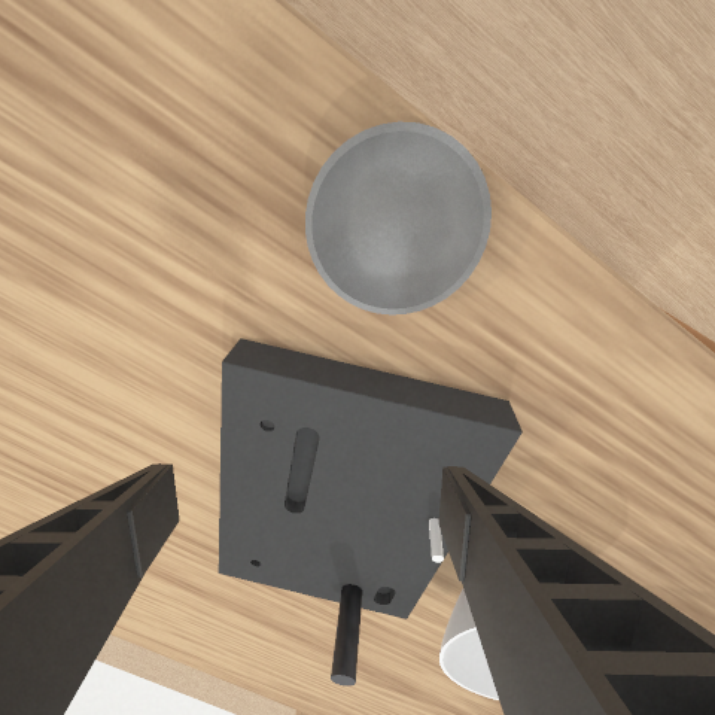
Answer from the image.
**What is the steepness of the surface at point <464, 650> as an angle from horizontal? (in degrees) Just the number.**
64

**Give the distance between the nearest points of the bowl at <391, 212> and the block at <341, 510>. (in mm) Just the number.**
41

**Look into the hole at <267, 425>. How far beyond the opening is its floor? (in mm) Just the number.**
3

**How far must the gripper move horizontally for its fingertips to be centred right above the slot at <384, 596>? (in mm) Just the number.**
223

